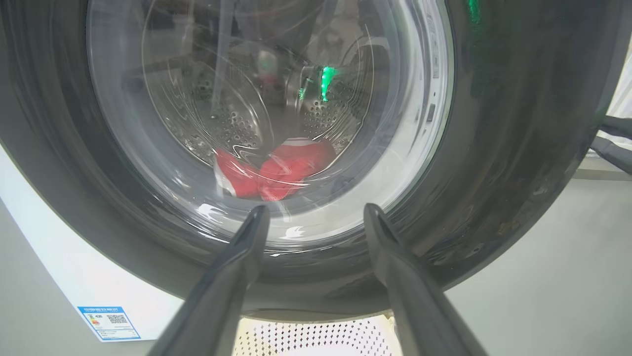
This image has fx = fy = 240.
Looking through the camera, the spot at pixel <94, 331> is about 41.3 cm away.
The distance separating the spot at pixel <103, 317> and the spot at pixel <94, 331> is roughly 5.8 cm.
From the spot at pixel <96, 292> to the spot at pixel <162, 311> it is 10.2 cm.
The z-distance from the camera to the spot at pixel <162, 311> is 40.3 cm.
The distance from the spot at pixel <108, 289> to the spot at pixel <55, 238> is 11.3 cm.
The camera's distance to the spot at pixel <108, 289> comes out to 35.9 cm.
